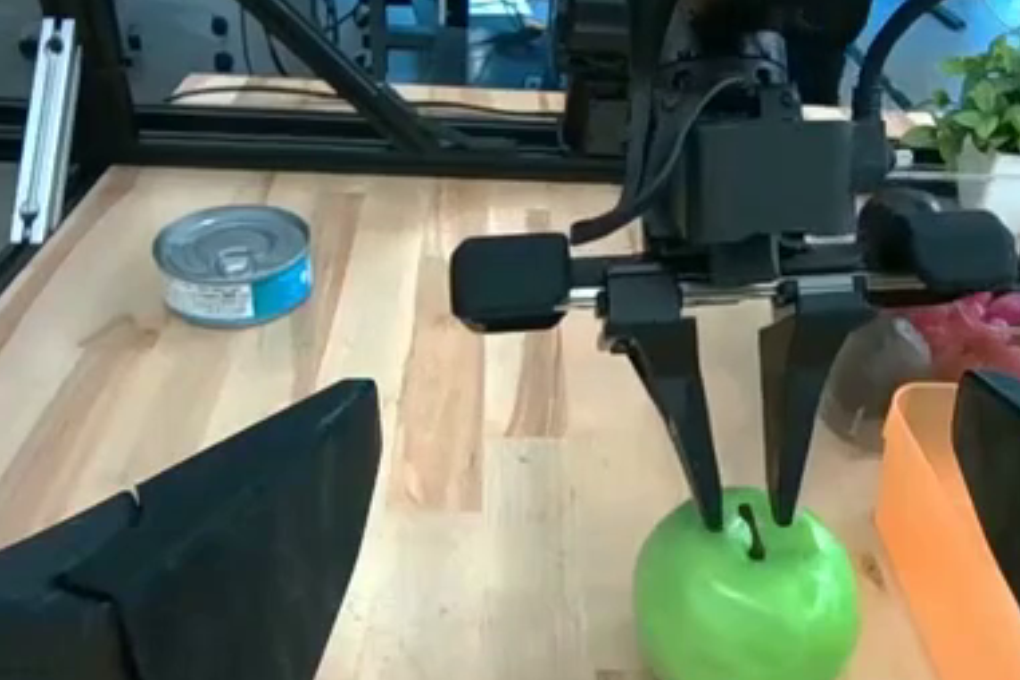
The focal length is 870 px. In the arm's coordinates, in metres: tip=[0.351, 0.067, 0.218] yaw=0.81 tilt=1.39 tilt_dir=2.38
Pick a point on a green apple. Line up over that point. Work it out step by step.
Green apple: at (745, 590)
Where the gripper would land: below the image
Gap right in the image ≈ 0.042 m
Gap up in the image ≈ 0.109 m
Image right, in the arm's axes = (cos(yaw), sin(yaw)) = (cos(0.81), sin(0.81)) = (0.689, 0.724)
Image up, in the arm's axes = (-sin(yaw), cos(yaw)) = (-0.724, 0.689)
Move = gap right × image right + gap up × image up = 0.042 × (0.689, 0.724) + 0.109 × (-0.724, 0.689) = (-0.050, 0.106) m
New position = tip + move = (0.351, 0.067) + (-0.050, 0.106) = (0.301, 0.173) m
Distance to move = √((-0.050)² + 0.106²) = 0.117 m
Already lined up (within 0.02 m)? 0.117 ≥ 0.02, so no
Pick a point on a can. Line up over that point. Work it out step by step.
Can: at (231, 252)
Where the gripper would land: below the image
Gap right in the image ≈ -0.216 m
Gap up in the image ≈ 0.343 m
Image right, in the arm's axes = (cos(yaw), sin(yaw)) = (cos(0.81), sin(0.81)) = (0.689, 0.724)
Image up, in the arm's axes = (-sin(yaw), cos(yaw)) = (-0.724, 0.689)
Move = gap right × image right + gap up × image up = -0.216 × (0.689, 0.724) + 0.343 × (-0.724, 0.689) = (-0.397, 0.080) m
New position = tip + move = (0.351, 0.067) + (-0.397, 0.080) = (-0.046, 0.147) m
Distance to move = √((-0.397)² + 0.080²) = 0.405 m
Already lined up (within 0.02 m)? 0.405 ≥ 0.02, so no
